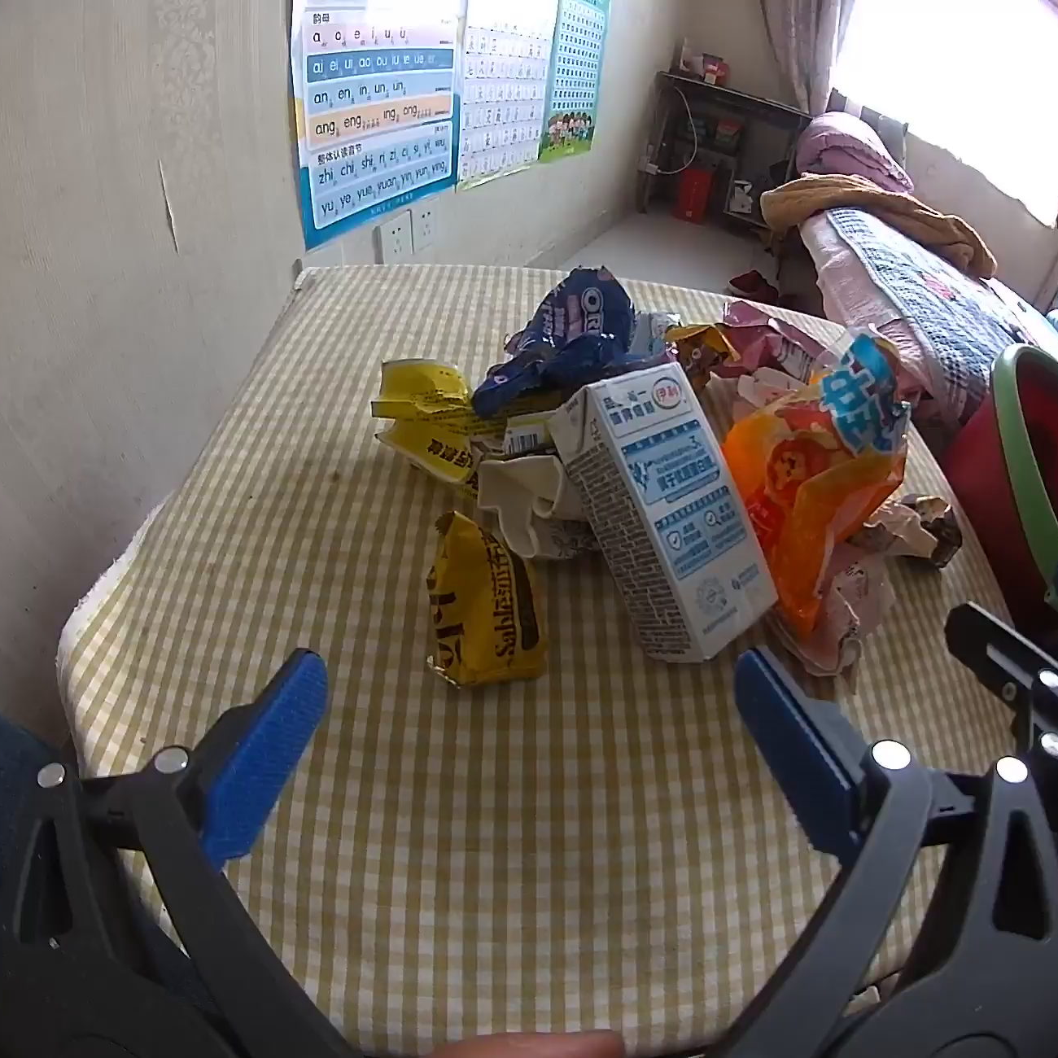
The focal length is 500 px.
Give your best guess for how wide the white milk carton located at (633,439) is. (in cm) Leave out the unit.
6.0

